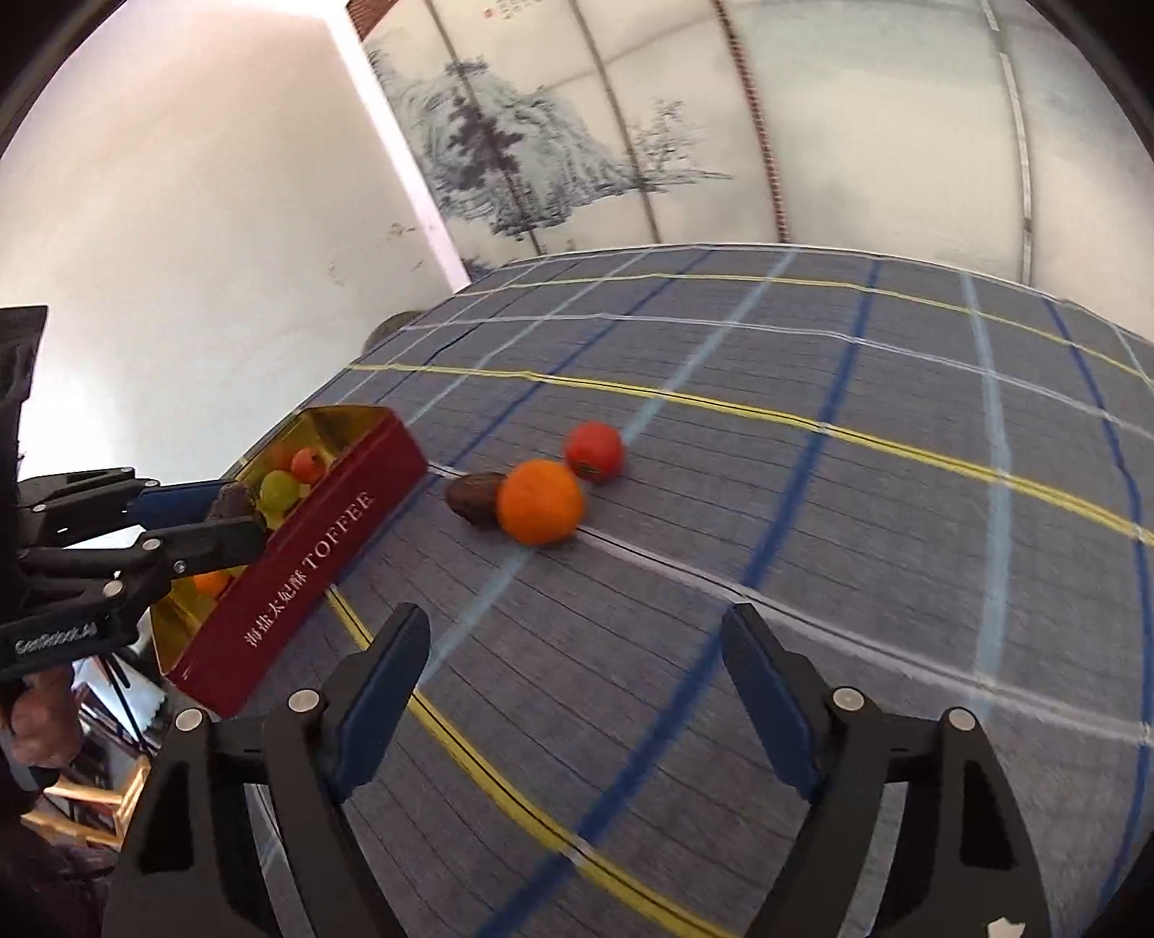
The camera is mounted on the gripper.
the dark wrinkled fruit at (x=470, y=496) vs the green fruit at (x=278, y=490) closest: The dark wrinkled fruit.
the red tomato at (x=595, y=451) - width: 3 cm.
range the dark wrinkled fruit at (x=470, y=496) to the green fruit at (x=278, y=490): 23 cm.
